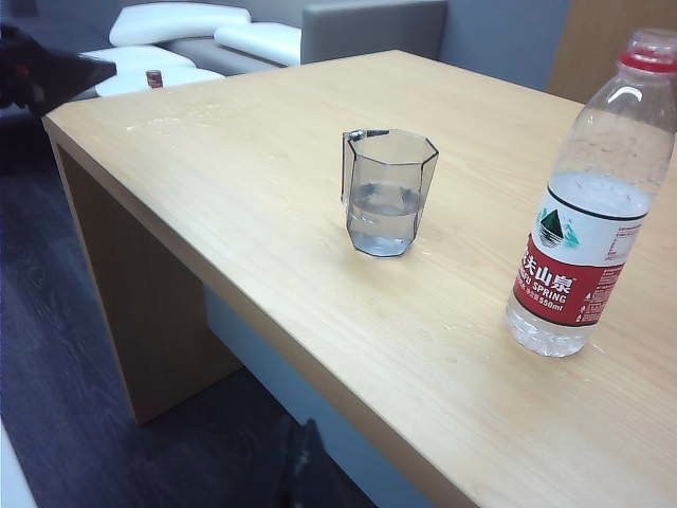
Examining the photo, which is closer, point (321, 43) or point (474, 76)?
point (474, 76)

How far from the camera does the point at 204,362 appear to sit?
49.58 inches

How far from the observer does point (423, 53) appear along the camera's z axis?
2.34 m

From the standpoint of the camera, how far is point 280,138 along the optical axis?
27.30 inches

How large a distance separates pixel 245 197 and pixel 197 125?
233 mm

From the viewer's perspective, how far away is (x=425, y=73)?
3.393 feet

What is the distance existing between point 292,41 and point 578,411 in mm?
2247

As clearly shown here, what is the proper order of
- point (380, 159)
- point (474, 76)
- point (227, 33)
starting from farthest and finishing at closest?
point (227, 33) → point (474, 76) → point (380, 159)

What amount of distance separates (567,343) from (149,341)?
960 millimetres

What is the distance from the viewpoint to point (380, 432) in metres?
0.32

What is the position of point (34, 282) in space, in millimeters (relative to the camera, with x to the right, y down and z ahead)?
(-1027, 98, 1601)

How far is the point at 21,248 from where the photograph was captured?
1748 mm

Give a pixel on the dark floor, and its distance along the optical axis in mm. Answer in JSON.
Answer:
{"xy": [63, 350], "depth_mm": 1375}

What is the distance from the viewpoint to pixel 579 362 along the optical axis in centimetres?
37.0

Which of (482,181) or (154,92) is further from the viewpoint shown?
(154,92)

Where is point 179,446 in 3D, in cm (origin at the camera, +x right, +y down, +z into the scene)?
(-39.5, 46.2, 115.4)

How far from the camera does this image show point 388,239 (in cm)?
45.4

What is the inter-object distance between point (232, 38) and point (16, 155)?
3.941 ft
